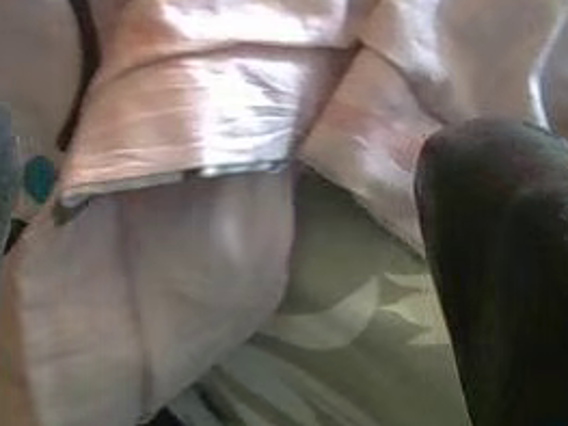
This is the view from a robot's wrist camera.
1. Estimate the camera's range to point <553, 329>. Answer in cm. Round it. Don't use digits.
eight centimetres
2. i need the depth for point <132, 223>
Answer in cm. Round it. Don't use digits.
thirty-four centimetres
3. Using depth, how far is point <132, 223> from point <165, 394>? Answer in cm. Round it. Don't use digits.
ten centimetres
